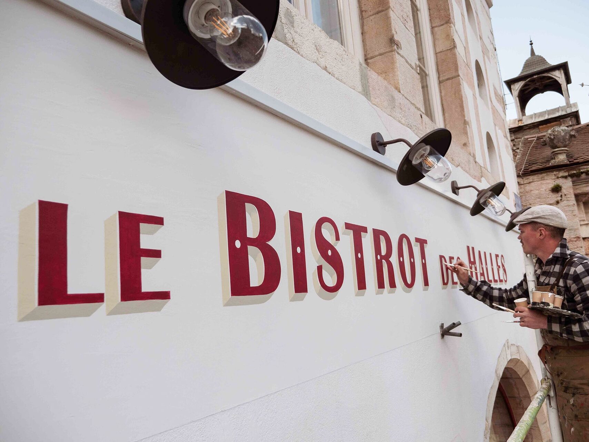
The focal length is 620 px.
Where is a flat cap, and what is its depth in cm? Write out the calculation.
Pixel: (543, 217)
Edge pixels: (513, 219), (566, 218)
Size in the image = sqrt((566 - 513)**2 + (219 - 218)**2) = 53 px
True size ~ 27.5 cm
Distance from the camera = focal length * true size / size in the image = 620 * 27.5 / 53 = 321.7 cm
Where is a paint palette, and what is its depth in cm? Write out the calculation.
Pixel: (555, 311)
Edge pixels: (528, 307), (582, 316)
Size in the image = sqrt((582 - 528)**2 + (316 - 307)**2) = 55 px
True size ~ 26.3 cm
Distance from the camera = focal length * true size / size in the image = 620 * 26.3 / 55 = 296.5 cm
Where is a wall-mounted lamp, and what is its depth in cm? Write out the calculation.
Pixel: (420, 156)
Edge pixels: (372, 149), (447, 160)
Size in the image = sqrt((447 - 372)**2 + (160 - 149)**2) = 76 px
True size ~ 37.1 cm
Distance from the camera = focal length * true size / size in the image = 620 * 37.1 / 76 = 302.7 cm
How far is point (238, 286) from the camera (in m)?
2.045
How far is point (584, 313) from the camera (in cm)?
296.9
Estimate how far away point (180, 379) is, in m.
1.854
